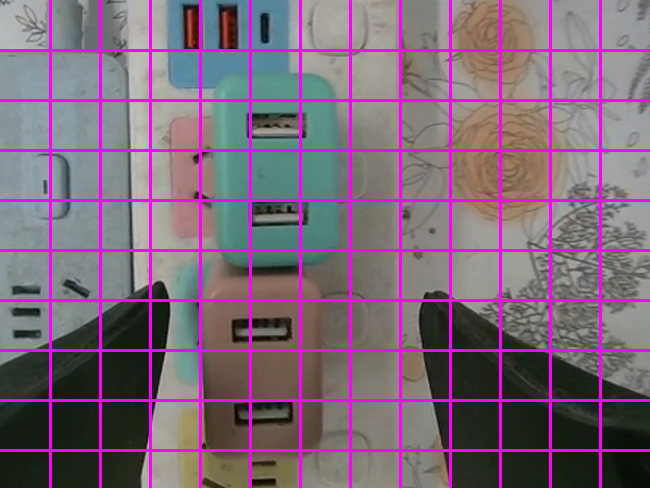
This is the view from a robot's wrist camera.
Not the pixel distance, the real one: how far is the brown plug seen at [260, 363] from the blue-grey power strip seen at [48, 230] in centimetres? 8.1 centimetres
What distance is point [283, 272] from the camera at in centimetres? 12.3 centimetres
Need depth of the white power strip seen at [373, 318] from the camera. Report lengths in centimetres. 16.9 centimetres
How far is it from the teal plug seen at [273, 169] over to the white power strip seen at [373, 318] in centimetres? 6.9 centimetres
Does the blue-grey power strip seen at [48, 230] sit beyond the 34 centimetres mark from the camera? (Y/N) N
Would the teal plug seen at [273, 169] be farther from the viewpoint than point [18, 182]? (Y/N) N
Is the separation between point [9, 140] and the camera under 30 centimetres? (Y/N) Y
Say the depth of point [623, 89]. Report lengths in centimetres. 20.4 centimetres
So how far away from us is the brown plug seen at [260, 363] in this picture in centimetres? 12.0 centimetres
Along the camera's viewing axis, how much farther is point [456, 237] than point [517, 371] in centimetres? 10.9 centimetres
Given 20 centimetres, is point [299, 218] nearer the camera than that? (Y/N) Y
